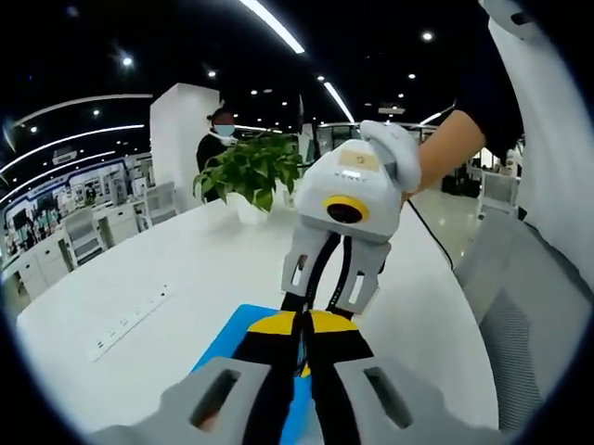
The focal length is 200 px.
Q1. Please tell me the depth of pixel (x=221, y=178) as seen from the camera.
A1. Approx. 59.9 cm.

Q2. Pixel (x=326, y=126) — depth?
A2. Approx. 525.5 cm.

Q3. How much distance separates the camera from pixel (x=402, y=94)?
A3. Approx. 370.1 cm.

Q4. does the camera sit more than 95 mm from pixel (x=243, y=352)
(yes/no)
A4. No.

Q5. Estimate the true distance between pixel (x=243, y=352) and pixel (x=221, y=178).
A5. Approx. 62.1 cm.

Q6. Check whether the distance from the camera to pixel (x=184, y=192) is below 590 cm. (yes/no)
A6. Yes.

